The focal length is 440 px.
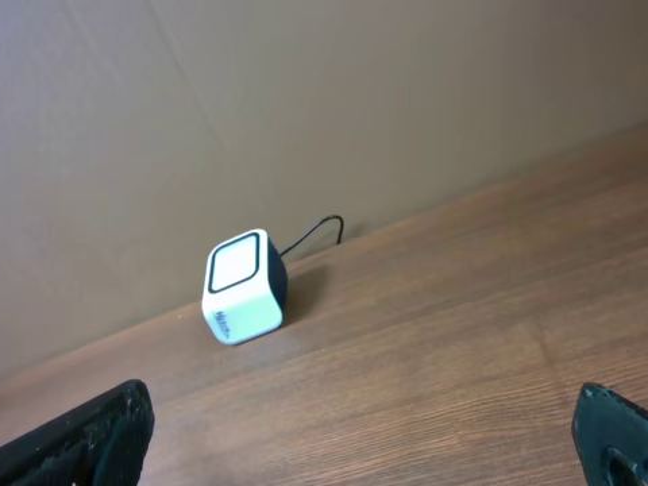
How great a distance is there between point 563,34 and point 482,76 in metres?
0.108

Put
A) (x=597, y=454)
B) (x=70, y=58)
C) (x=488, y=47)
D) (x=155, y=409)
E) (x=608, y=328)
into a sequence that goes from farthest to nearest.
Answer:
1. (x=70, y=58)
2. (x=488, y=47)
3. (x=155, y=409)
4. (x=608, y=328)
5. (x=597, y=454)

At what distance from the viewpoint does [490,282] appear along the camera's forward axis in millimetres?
406

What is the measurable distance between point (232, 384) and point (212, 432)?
0.060 meters

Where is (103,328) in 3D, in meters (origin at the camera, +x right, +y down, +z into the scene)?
(-0.376, 0.147, 0.785)

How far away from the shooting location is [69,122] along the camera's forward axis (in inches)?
24.78

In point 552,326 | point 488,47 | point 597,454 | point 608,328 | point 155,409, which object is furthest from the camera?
point 488,47

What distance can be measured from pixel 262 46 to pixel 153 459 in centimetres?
48.0

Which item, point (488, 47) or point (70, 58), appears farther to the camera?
point (70, 58)

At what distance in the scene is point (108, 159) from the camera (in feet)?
2.128

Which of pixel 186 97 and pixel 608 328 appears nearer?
pixel 608 328

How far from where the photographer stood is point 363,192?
637 mm

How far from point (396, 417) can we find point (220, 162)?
444 mm

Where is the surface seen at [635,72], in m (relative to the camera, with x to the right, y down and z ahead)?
(0.402, -0.221, 0.526)

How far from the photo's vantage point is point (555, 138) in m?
0.574

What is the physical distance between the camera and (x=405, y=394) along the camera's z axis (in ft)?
1.109

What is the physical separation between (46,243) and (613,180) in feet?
2.615

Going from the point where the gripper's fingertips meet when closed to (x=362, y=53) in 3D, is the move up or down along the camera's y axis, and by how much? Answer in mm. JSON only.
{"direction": "up", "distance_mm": 276}

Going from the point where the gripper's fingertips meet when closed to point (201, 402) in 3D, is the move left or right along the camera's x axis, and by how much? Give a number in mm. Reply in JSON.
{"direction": "left", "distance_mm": 134}

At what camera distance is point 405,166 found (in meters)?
0.614

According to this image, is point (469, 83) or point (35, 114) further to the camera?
point (35, 114)

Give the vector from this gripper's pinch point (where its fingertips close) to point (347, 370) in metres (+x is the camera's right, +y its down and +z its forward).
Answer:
(0.014, 0.081, 0.303)

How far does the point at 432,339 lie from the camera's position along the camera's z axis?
37.8 centimetres

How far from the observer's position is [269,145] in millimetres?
619

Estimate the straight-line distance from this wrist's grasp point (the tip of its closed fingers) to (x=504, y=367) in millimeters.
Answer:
260

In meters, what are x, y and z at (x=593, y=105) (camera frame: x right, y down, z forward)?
(0.360, -0.183, 0.550)

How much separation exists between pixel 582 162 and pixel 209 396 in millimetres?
516
